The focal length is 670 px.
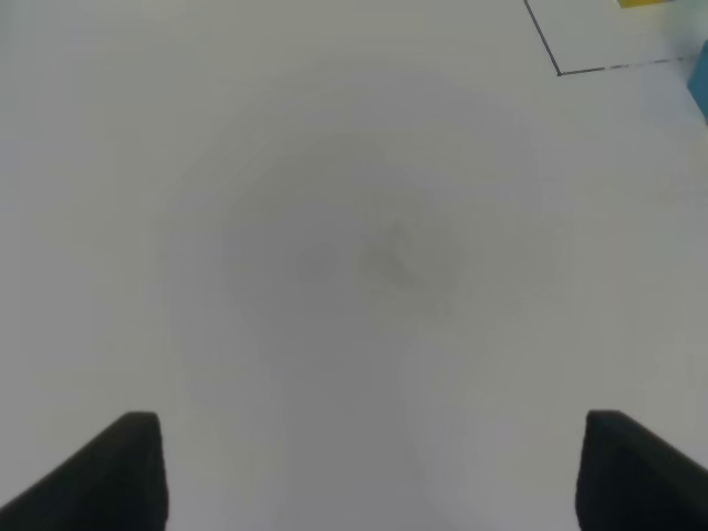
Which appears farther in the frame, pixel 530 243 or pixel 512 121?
pixel 512 121

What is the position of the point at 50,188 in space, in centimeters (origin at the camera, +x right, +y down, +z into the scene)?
(-21.1, -5.1, 47.4)

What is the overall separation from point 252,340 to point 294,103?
20.0 centimetres

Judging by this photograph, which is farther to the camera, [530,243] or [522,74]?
[522,74]

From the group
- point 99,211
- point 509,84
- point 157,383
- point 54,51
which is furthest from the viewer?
point 54,51

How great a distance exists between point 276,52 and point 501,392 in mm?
329

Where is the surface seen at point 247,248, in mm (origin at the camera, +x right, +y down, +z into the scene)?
(-68, -9, 434)

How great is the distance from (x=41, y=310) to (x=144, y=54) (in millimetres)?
240

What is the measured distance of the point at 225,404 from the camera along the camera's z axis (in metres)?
0.374

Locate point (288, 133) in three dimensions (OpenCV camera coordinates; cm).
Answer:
(-4.7, -9.4, 49.1)

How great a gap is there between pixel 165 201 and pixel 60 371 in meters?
0.131

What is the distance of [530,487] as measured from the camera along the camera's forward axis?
0.339 m

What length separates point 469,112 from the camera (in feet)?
1.610

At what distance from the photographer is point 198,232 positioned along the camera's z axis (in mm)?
444

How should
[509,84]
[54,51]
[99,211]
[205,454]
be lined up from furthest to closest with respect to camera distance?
[54,51], [509,84], [99,211], [205,454]

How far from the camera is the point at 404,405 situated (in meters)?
0.368

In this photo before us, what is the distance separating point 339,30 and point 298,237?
0.210m

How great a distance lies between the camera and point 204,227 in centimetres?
44.7

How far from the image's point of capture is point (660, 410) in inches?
14.05

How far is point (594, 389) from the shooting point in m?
0.366

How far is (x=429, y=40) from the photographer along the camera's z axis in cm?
53.9

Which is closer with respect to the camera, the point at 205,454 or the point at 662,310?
the point at 205,454

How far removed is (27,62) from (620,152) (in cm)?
46.6
